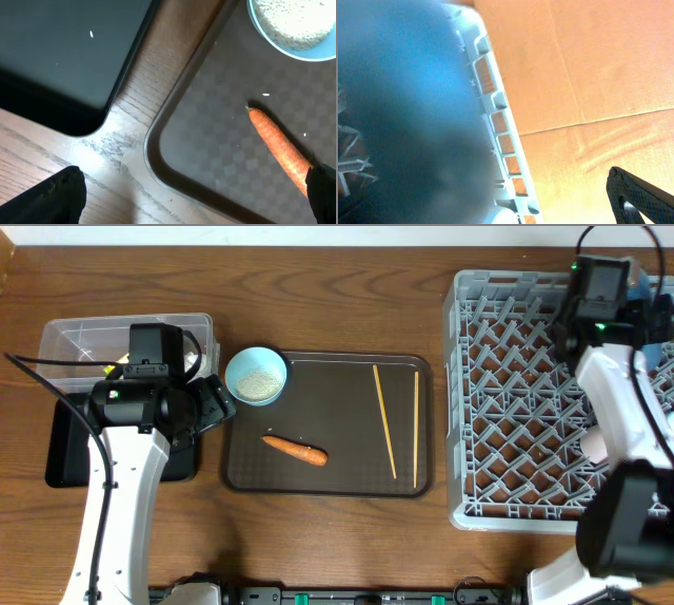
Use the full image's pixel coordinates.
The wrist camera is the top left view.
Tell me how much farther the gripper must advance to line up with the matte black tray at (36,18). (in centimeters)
18
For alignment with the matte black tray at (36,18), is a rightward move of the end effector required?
no
